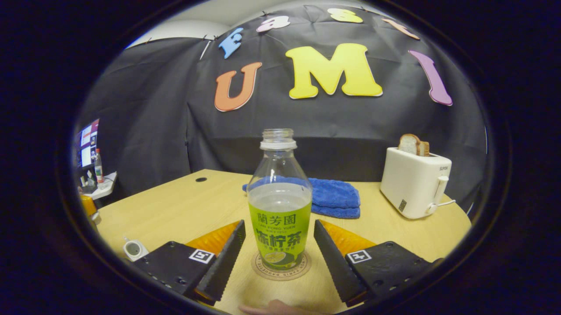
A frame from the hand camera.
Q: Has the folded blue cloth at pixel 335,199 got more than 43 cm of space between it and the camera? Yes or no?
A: no
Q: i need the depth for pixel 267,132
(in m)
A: I'd say 0.119 m.
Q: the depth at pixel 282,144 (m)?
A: 0.115 m or so.
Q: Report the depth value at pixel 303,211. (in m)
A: It's about 0.111 m away.
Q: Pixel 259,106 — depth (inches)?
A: Estimated at 22.9 in.
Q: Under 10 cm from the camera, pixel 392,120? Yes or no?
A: no
